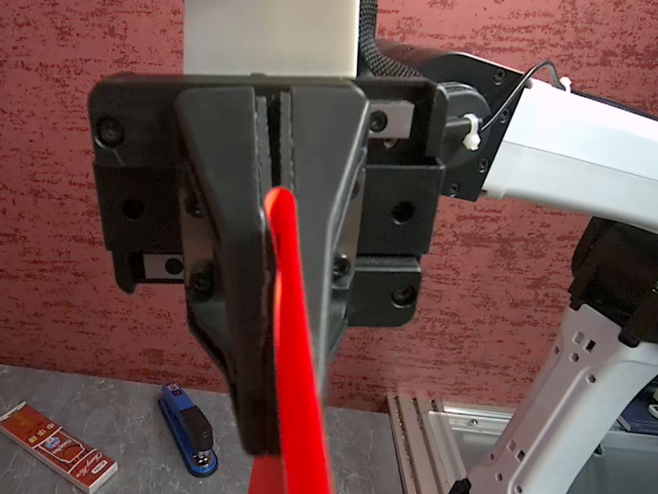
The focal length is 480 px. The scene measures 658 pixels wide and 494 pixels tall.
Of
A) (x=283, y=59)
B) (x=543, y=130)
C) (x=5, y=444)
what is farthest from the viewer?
(x=5, y=444)

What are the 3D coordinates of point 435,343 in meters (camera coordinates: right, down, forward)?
(0.157, 0.142, 0.764)

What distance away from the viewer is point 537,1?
603mm

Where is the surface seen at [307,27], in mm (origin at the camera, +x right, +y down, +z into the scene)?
(-7, -57, 139)

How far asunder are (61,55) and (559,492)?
0.703 metres

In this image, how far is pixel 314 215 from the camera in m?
0.101

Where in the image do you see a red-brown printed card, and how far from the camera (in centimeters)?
[56,448], 58.1 centimeters

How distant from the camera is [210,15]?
0.442ft

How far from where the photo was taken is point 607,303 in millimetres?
393

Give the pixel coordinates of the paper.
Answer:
[298,448]

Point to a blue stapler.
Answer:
(190,439)

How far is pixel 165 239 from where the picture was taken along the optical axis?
0.143 metres

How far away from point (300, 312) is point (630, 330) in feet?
1.220

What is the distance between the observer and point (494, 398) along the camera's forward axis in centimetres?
80.8

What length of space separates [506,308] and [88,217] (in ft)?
2.063

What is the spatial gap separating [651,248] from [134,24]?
57.0 cm

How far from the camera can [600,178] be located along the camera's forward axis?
30.3 centimetres

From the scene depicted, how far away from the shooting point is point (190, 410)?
641 millimetres

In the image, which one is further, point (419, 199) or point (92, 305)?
point (92, 305)

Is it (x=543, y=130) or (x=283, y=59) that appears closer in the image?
(x=283, y=59)
